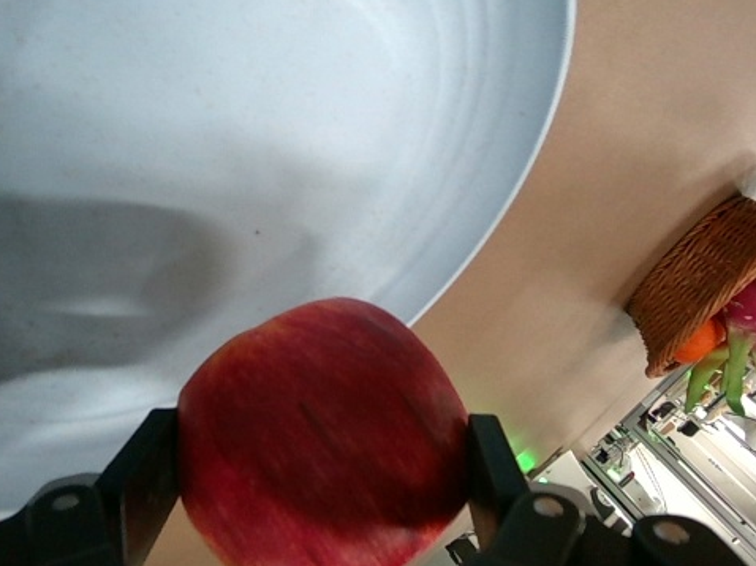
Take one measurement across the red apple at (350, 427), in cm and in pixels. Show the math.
Actual span ≈ 6.1 cm
Edge pixels: (204, 537), (437, 363)
Apparent span = √((437 - 204)² + (537 - 363)²) = 291 px
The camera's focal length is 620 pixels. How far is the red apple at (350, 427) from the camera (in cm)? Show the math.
Depth = focal length · actual span / apparent span = 620 · 6.1 / 291 = 13.0 cm
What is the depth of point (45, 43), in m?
0.106
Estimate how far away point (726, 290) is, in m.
0.537
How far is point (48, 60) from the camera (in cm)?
10.9
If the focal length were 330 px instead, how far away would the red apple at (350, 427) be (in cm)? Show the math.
Depth = focal length · actual span / apparent span = 330 · 6.1 / 291 = 6.9 cm
